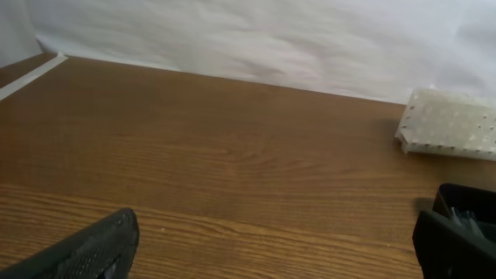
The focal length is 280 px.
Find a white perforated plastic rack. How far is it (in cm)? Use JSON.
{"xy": [453, 124], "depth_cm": 43.8}
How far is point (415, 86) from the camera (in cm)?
60.3
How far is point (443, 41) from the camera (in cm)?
55.3
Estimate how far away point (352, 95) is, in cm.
62.5
